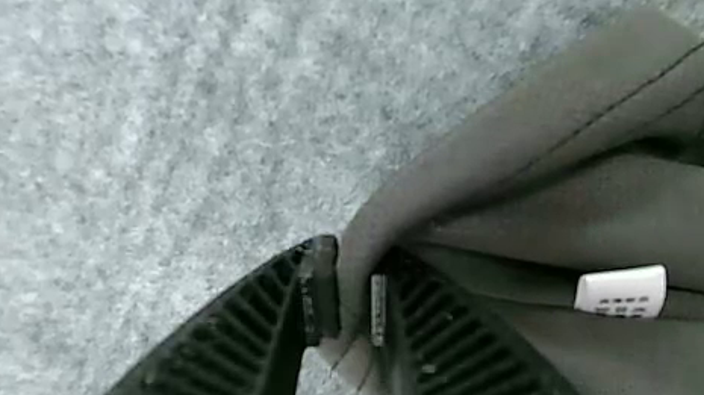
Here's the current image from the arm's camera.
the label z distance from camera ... 142 millimetres
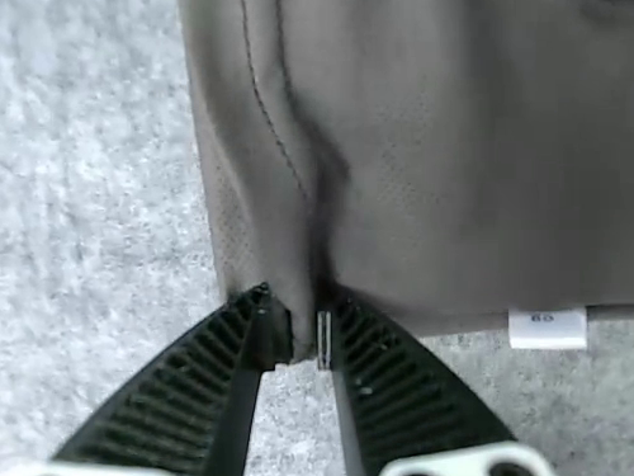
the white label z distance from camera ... 138 millimetres
